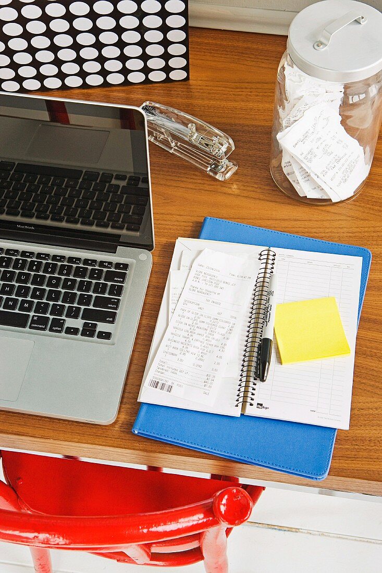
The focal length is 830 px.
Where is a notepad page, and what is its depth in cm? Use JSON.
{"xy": [318, 376], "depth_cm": 96.9}
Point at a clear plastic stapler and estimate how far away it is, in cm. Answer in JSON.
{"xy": [191, 139], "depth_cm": 113.8}
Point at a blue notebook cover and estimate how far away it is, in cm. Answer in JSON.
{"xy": [254, 430], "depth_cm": 94.6}
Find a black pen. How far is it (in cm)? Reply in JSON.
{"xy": [267, 330], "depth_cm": 99.0}
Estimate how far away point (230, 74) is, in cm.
122.7
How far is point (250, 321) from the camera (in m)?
1.01
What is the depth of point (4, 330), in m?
1.02
